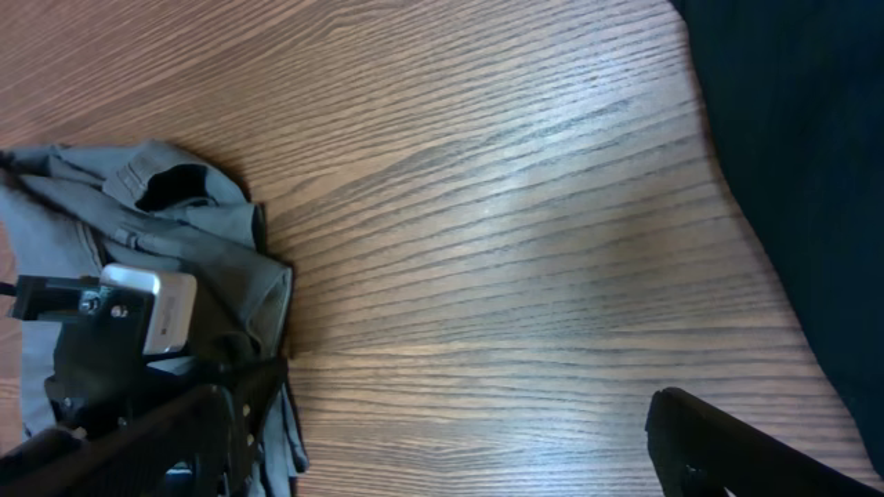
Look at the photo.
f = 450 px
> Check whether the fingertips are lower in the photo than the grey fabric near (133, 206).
yes
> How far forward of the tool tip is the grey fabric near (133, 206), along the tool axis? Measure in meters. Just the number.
0.220
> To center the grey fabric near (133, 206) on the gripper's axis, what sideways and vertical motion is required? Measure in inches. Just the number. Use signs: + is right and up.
-8.4, -1.3
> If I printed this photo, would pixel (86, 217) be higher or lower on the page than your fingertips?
higher
